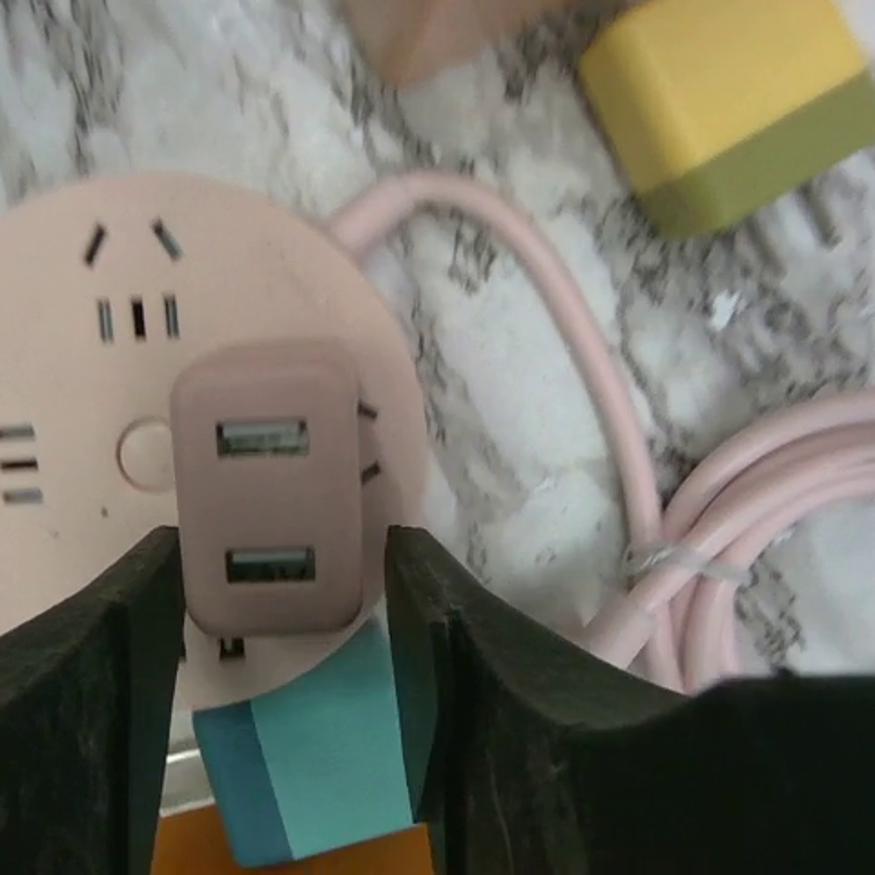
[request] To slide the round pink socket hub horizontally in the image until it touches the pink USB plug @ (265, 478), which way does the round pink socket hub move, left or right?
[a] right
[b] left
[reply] a
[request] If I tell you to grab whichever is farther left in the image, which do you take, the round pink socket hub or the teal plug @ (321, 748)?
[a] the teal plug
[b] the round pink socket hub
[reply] b
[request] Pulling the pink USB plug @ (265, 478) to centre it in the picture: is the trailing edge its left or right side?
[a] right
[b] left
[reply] b
